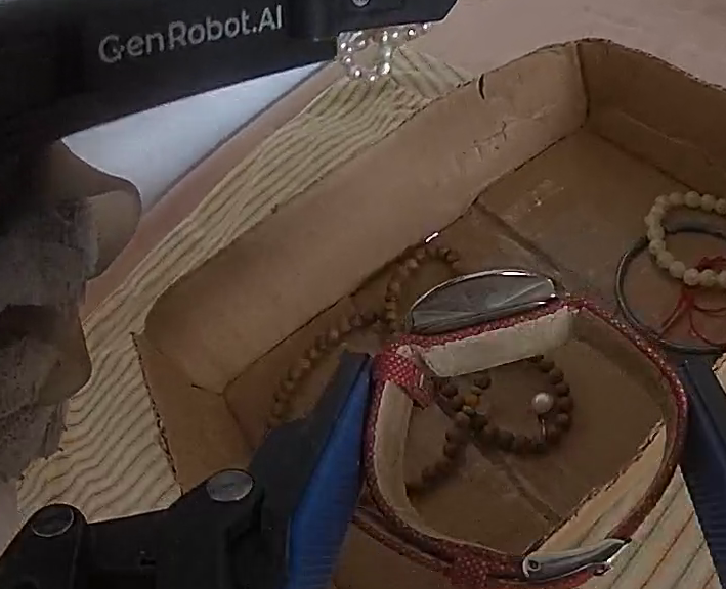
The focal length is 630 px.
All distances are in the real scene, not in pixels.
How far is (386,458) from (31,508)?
291 millimetres

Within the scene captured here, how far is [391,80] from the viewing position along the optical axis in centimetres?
41.5

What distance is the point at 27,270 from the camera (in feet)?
0.360

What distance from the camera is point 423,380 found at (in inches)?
4.81

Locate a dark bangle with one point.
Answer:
(668, 290)

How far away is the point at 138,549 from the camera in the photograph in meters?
0.081

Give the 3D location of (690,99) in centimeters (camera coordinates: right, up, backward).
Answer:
(14.4, 8.5, -24.2)

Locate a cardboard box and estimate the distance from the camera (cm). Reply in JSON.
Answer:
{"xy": [350, 198], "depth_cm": 28.5}

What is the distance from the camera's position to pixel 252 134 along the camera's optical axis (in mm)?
444

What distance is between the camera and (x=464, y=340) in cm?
11.5

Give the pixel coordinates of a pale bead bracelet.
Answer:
(709, 239)

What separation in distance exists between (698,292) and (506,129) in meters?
0.127

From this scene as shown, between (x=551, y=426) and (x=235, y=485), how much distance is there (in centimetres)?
17.0

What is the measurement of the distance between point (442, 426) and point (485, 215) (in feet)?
0.375

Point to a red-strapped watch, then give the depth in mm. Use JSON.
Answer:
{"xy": [514, 311], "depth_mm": 115}

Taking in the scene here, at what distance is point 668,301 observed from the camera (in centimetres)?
24.1

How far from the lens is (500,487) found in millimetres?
225

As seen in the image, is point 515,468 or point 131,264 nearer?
point 515,468

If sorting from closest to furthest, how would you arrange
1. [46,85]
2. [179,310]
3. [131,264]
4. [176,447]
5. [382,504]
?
[46,85] → [382,504] → [176,447] → [179,310] → [131,264]

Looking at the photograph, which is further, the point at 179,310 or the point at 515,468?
the point at 179,310

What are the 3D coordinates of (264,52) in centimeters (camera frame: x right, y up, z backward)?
(-1.7, 3.7, -9.3)
